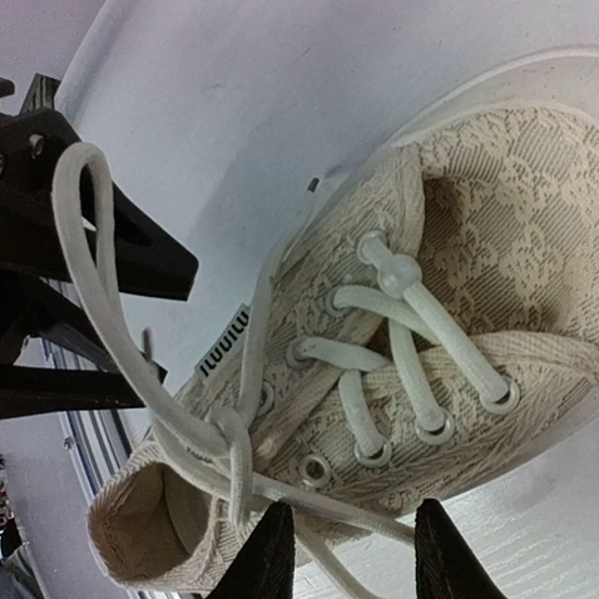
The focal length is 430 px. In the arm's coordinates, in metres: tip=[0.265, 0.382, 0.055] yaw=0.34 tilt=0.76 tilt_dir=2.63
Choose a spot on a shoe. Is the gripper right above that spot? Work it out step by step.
Shoe: pixel (535, 236)
Going straight down, the gripper lands at: (371, 510)
Gap right in the image ≈ 0.037 m
Gap up in the image ≈ 0.065 m
Image right, in the arm's axes = (cos(yaw), sin(yaw)) = (cos(0.34), sin(0.34)) = (0.943, 0.333)
Image up, in the arm's axes = (-sin(yaw), cos(yaw)) = (-0.333, 0.943)
Move = gap right · image right + gap up · image up = 0.037 · (0.943, 0.333) + 0.065 · (-0.333, 0.943) = (0.013, 0.074) m
New position = tip + move = (0.265, 0.382) + (0.013, 0.074) = (0.278, 0.456) m
Length of the move = √(0.013² + 0.074²) = 0.075 m
Lined up (within 0.02 m)? 0.075 ≥ 0.02, so no
